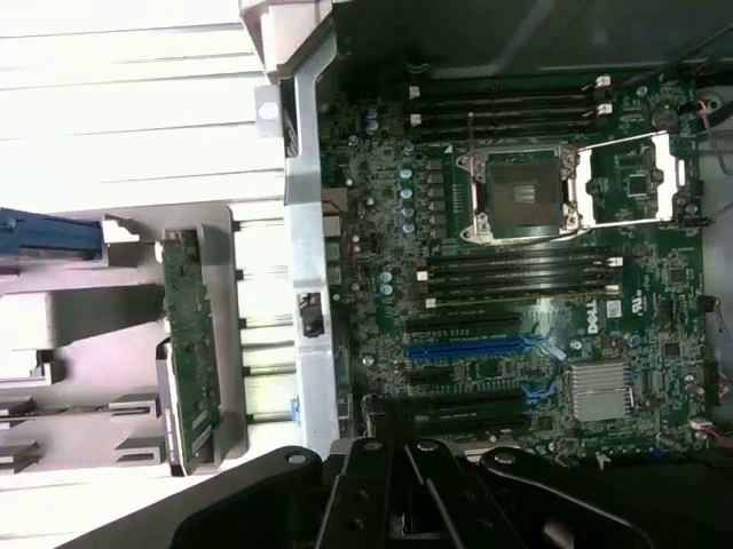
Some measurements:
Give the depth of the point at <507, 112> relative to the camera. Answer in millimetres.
346mm
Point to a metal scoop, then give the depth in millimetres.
no metal scoop visible
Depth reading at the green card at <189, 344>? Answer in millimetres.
303mm
